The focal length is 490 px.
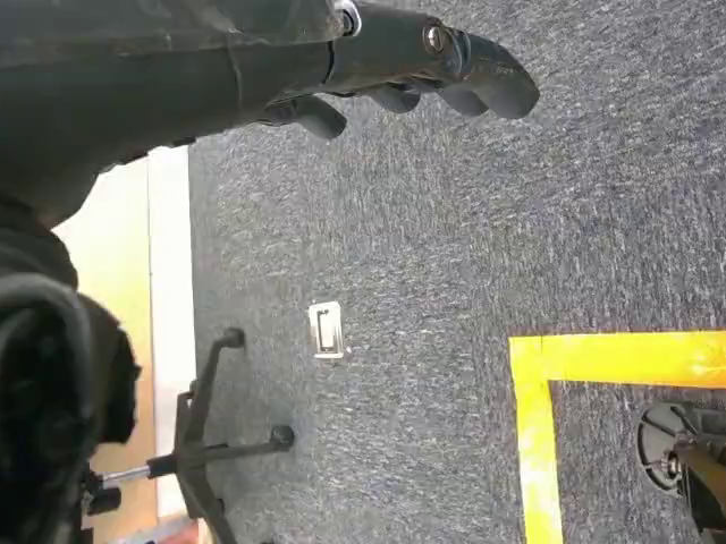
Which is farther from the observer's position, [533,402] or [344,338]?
[344,338]

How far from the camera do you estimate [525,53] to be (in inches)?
22.70

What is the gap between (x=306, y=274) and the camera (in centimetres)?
99.0

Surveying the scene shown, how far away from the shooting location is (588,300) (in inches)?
20.42

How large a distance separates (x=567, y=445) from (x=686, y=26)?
46.0 cm

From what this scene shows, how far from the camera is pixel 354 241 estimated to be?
2.827 ft

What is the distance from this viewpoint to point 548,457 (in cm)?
56.4

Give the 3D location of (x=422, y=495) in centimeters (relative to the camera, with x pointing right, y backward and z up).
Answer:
(9.3, -74.3, -34.7)

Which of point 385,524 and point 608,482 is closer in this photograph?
point 608,482

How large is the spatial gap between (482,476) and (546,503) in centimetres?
10.0

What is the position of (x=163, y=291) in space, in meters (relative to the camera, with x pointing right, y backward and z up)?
(-0.580, -1.495, -0.059)

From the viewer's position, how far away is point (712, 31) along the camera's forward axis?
41.7 cm

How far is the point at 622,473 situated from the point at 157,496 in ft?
4.544

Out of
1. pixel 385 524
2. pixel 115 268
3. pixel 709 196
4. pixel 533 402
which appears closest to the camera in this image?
pixel 709 196

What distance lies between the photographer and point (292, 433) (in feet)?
3.441

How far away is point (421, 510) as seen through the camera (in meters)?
0.746

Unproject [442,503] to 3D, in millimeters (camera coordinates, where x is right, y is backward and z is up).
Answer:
(120, -709, -345)

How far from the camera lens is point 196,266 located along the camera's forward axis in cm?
145.1

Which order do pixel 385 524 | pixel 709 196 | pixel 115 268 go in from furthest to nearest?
1. pixel 115 268
2. pixel 385 524
3. pixel 709 196

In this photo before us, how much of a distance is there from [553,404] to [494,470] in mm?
142

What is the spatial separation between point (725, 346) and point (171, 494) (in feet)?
5.002

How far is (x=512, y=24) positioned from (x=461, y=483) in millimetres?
621

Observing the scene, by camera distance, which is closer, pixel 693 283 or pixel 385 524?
pixel 693 283
